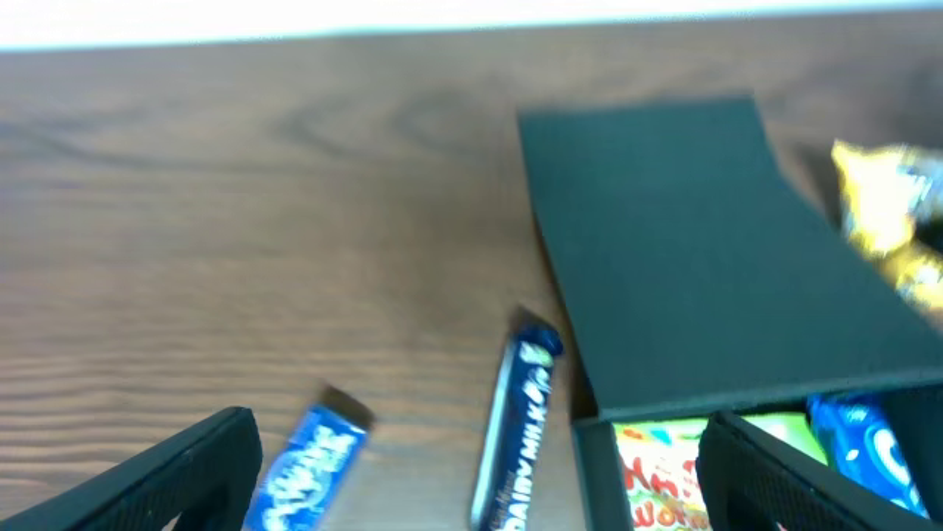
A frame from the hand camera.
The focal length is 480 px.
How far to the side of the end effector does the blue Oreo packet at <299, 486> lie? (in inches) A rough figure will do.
left: 4 in
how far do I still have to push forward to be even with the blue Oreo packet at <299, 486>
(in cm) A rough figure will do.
roughly 12 cm
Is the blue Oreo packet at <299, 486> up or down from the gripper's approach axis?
down
